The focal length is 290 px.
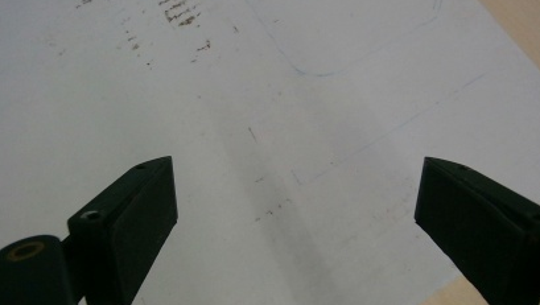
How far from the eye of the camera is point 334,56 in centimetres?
26.6

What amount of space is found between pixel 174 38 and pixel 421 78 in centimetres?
23.1

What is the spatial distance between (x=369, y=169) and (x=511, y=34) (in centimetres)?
19.8

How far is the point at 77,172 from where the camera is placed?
0.773 ft

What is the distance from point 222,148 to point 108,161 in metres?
0.095

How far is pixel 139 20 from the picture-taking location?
274mm

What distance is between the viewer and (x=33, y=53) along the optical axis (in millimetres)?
263

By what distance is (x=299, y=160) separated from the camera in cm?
24.0

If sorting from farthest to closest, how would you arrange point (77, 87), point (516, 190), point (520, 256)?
point (77, 87) → point (516, 190) → point (520, 256)

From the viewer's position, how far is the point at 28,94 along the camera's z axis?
0.253m

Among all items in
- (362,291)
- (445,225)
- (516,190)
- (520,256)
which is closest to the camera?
(520,256)

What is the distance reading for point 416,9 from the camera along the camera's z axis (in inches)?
11.06

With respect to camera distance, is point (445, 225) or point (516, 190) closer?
point (445, 225)

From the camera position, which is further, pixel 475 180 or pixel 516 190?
pixel 516 190

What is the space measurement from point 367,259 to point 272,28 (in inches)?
8.67

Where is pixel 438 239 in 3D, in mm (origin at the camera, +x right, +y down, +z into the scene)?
(51, 27, 87)

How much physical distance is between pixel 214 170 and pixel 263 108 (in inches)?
2.69

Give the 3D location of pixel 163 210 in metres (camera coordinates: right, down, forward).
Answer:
(-0.032, 0.018, 0.087)

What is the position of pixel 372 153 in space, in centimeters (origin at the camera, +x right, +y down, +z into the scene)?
(8.7, 0.1, 24.2)

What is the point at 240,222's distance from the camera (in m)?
0.227

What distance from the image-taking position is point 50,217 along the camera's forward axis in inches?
8.91

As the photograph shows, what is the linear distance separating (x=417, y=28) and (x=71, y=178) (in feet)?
1.113

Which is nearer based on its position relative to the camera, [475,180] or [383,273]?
[475,180]
